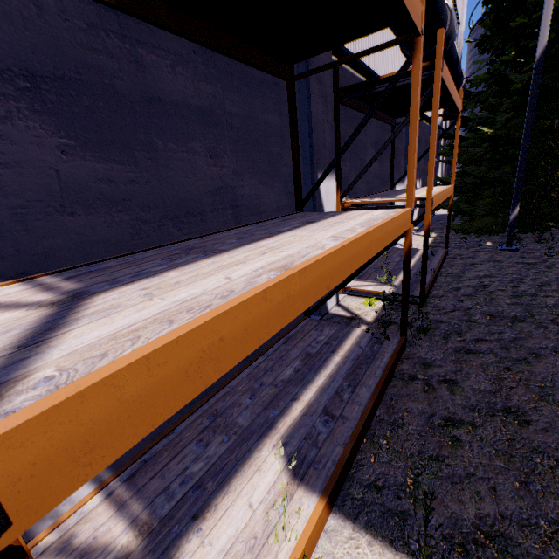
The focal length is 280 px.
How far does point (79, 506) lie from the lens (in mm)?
2436

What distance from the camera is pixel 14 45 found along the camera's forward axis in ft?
6.24

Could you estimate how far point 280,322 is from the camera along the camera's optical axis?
145 cm

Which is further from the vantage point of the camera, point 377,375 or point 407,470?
point 377,375

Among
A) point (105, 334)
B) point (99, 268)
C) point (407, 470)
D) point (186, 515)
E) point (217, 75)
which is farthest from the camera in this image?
point (217, 75)

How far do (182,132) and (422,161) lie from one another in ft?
47.6

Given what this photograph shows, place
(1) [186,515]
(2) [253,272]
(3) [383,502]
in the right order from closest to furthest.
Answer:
(2) [253,272] → (1) [186,515] → (3) [383,502]

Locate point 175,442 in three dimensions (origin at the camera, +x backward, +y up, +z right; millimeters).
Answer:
(-2998, -1747, -1120)

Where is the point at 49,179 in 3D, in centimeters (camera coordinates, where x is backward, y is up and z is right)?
(-213, 76, -175)

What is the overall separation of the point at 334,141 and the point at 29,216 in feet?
16.4

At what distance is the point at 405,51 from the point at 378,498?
9.42 m

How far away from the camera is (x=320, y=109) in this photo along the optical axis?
16.2 feet

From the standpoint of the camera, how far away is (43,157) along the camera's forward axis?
209 centimetres

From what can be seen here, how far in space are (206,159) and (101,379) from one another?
3.08m

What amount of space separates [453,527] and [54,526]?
10.6ft

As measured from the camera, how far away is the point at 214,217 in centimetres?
349

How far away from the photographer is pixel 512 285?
6574 millimetres

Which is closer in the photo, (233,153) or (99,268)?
(99,268)

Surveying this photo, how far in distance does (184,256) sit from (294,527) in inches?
89.7

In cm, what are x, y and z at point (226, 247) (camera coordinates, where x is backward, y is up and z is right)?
(-246, 28, -46)

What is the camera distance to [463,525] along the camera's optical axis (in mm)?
2240

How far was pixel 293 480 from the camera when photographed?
2488mm

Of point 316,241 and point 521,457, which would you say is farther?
point 521,457
